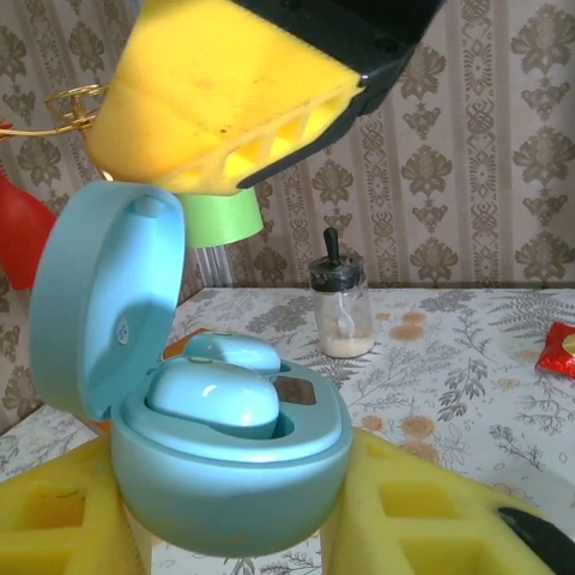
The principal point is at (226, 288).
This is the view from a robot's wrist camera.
What is the camera-relative position of the earbud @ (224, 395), in m, with the axes x right, y down, z forward? Answer: (0.000, 0.016, 0.068)
